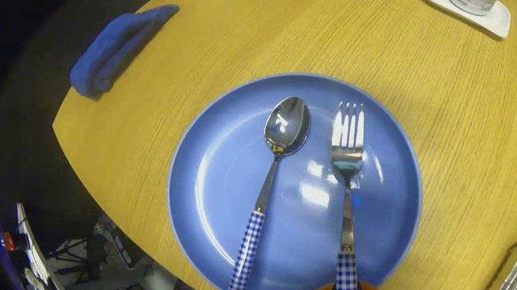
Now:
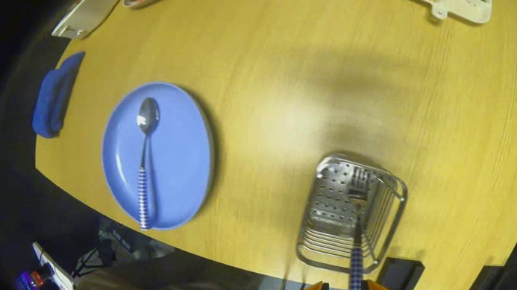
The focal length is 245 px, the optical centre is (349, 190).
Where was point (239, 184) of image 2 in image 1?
[411, 267]
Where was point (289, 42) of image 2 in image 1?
[497, 102]
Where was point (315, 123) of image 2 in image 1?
[514, 206]
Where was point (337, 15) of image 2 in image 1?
out of view
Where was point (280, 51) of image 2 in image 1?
[489, 110]
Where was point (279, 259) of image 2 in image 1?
out of view
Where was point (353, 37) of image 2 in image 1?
out of view
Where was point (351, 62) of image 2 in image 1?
out of view
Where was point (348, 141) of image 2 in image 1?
out of view
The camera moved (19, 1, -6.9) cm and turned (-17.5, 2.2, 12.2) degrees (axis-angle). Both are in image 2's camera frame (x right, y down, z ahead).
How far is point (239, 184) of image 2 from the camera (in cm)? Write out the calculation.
In image 1: (411, 267)
Lens distortion: too large to triangulate
Depth ≈ 28.1 cm
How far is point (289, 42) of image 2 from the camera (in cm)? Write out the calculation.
In image 1: (497, 102)
Lens distortion: too large to triangulate
Depth ≈ 23.8 cm
